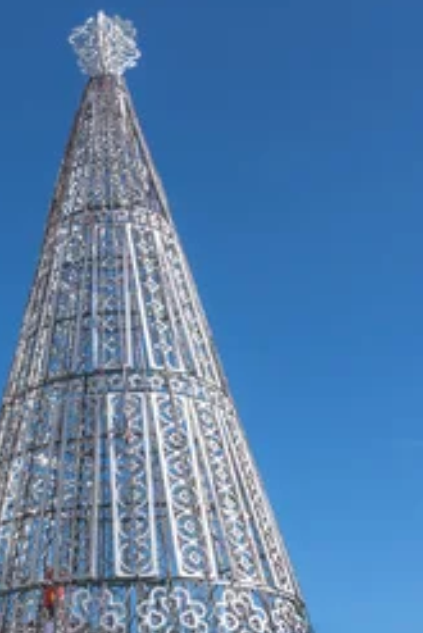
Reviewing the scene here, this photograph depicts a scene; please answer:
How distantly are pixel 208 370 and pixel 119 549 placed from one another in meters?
3.72

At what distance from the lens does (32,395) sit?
16.9 m

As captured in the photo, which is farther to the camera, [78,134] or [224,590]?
[78,134]

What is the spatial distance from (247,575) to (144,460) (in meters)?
2.24

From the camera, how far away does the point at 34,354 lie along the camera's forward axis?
688 inches

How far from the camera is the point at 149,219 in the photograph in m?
18.8

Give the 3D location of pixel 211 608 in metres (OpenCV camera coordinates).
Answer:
(0.00, 3.99, 14.49)

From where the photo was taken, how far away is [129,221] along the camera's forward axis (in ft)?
61.1

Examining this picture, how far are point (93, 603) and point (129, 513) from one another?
55.1 inches

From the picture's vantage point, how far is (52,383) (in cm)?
1682

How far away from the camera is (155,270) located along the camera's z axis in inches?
715

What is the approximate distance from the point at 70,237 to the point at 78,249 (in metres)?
0.37

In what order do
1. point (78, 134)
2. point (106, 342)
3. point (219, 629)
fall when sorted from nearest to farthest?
point (219, 629) < point (106, 342) < point (78, 134)

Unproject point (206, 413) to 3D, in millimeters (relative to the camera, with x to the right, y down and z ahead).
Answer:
(-86, 1518, 16714)

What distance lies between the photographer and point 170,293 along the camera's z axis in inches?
704

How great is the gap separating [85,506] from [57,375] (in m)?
2.31

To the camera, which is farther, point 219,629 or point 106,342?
point 106,342

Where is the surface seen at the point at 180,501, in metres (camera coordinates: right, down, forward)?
(-0.44, 2.67, 15.45)

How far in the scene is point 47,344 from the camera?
685 inches

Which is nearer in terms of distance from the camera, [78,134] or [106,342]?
[106,342]

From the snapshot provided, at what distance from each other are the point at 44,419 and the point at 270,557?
13.4ft

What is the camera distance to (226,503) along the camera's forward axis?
15.7m

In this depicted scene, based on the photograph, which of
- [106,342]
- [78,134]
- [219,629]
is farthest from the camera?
[78,134]
